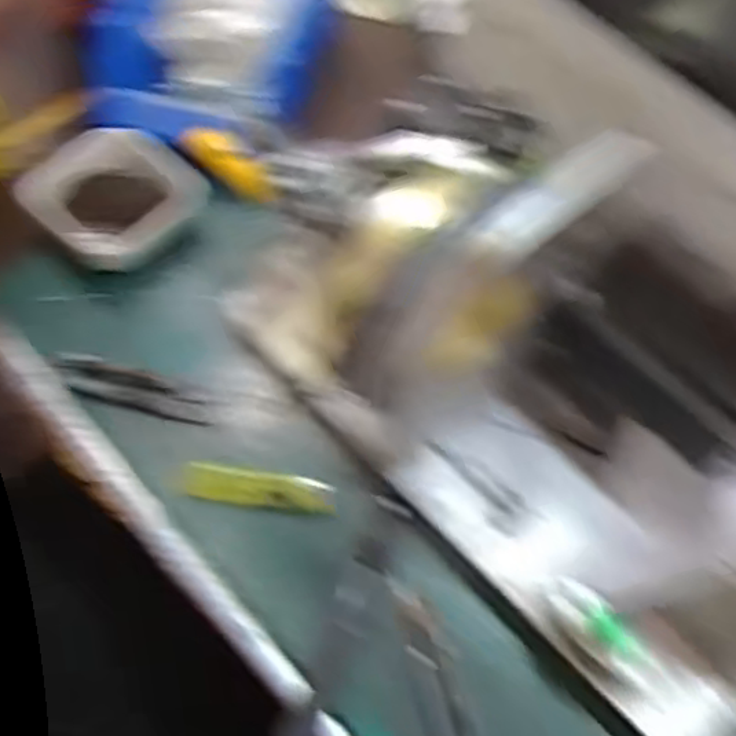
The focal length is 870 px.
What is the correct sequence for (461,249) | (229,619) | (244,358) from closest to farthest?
(461,249)
(229,619)
(244,358)

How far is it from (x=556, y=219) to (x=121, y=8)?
0.37 m

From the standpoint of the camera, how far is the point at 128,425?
505 mm

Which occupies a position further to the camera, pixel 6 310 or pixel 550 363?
pixel 6 310

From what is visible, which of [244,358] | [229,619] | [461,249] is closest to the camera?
[461,249]

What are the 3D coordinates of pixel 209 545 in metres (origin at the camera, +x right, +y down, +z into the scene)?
(-0.088, 0.098, 0.482)

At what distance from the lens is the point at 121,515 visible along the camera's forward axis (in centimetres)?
48.6

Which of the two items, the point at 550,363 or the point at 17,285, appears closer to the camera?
the point at 550,363

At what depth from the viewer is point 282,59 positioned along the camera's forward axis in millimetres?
566

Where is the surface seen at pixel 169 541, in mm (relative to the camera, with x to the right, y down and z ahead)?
(-108, 95, 476)

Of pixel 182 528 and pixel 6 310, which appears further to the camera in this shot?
pixel 6 310

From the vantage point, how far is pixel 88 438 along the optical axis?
500 millimetres

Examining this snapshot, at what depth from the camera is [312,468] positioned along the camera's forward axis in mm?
497

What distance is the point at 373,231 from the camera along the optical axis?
35.2cm

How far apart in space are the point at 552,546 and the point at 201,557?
0.627 feet

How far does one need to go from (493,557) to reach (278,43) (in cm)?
34.9

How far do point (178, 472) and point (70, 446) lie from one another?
6.5 cm

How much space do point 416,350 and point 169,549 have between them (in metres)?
0.21

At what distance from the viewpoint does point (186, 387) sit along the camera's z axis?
1.691 feet

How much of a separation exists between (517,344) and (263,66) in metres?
0.26

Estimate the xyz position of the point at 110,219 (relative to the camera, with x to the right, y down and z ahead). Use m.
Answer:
(-0.163, -0.094, 0.551)

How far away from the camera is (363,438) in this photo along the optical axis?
48.3 centimetres

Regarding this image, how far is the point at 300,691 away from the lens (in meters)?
0.45
